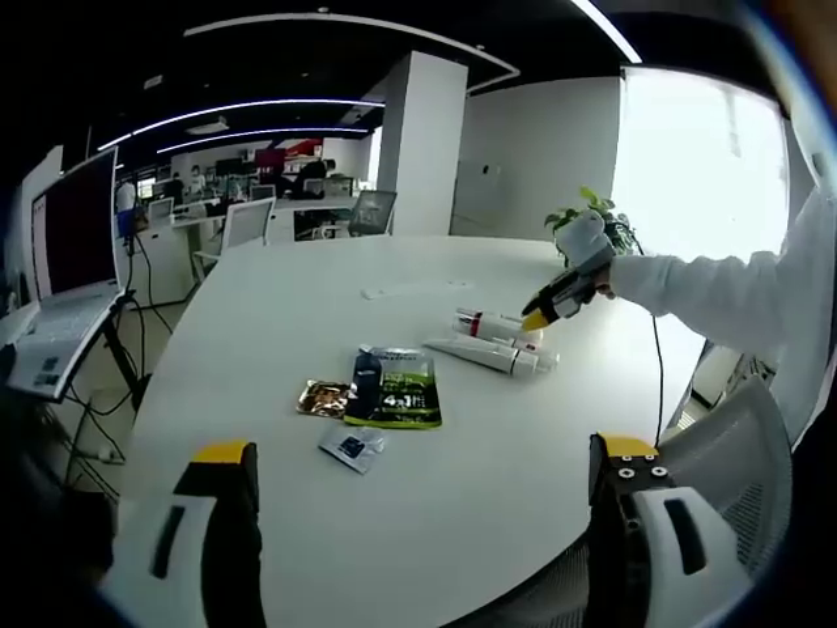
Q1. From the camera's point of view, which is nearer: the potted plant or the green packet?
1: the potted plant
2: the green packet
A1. 2

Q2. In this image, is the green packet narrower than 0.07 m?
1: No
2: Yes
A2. 1

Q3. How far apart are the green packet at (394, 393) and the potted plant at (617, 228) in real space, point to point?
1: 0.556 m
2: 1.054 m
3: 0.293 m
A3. 2

